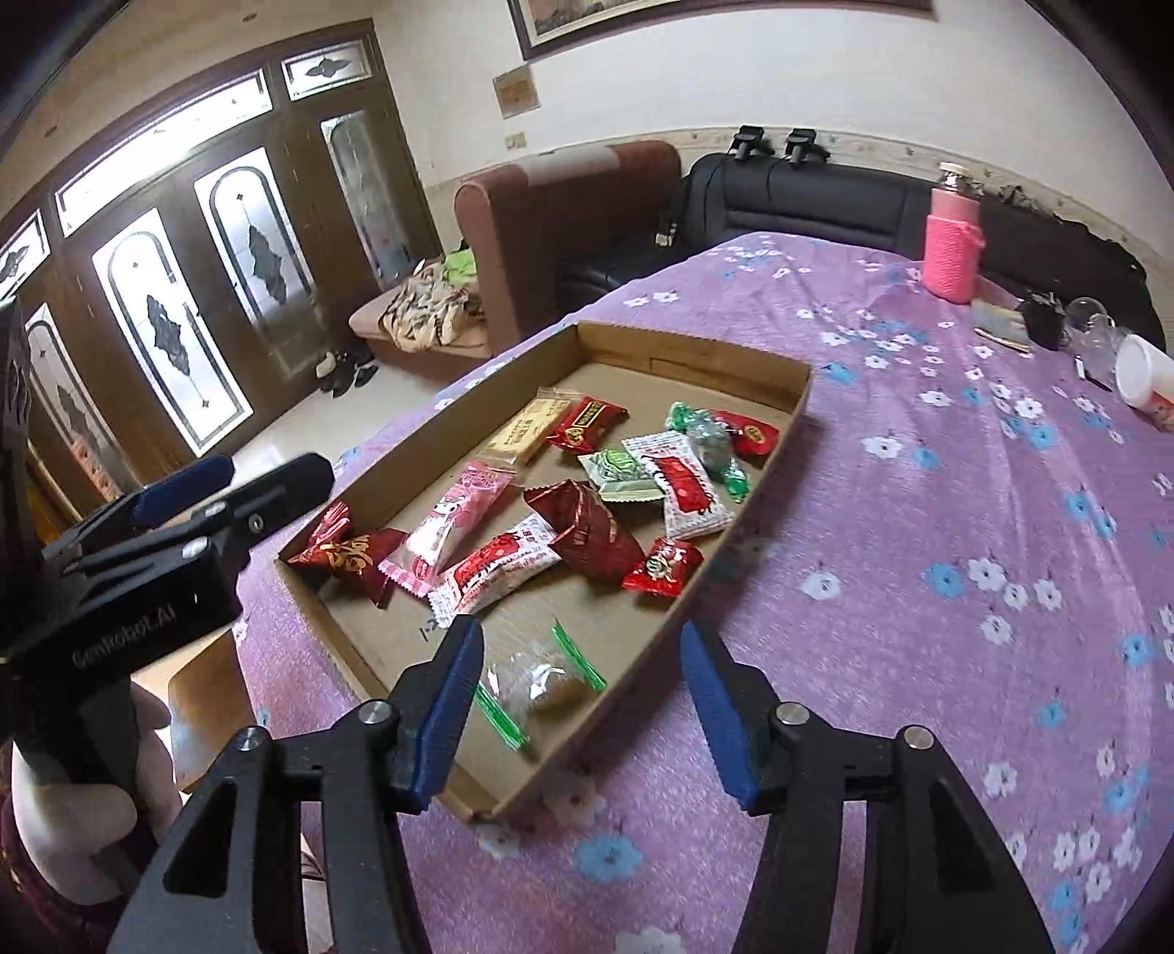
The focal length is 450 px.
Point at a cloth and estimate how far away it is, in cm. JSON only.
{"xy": [955, 558], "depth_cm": 18.3}
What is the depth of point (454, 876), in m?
0.126
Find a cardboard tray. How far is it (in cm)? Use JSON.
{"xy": [637, 369], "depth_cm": 35.5}
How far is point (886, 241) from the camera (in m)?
0.984
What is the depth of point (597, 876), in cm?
12.7
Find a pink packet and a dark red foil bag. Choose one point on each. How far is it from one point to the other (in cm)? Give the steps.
Pink packet: pixel (458, 511), depth ~ 24.7 cm
Dark red foil bag: pixel (593, 544), depth ~ 20.5 cm
Gap in the image plane ~ 7.5 cm
Depth gap = 24.7 - 20.5 = 4.2 cm
Distance = sqrt(gap in the image plane**2 + depth gap**2) = sqrt(7.5**2 + 4.2**2) = 8.6 cm
